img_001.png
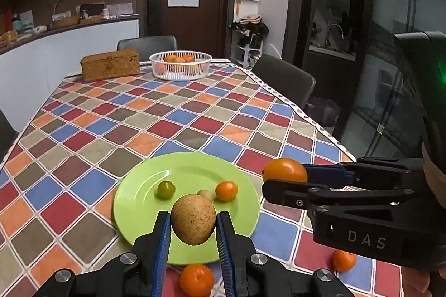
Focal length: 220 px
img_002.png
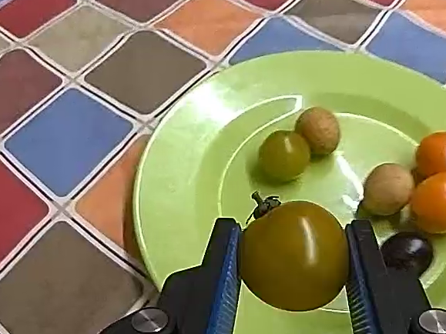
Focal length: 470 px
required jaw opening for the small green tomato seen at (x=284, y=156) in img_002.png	0.032 m
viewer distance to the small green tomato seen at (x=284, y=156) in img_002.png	0.256 m
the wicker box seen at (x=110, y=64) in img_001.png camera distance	0.825 m
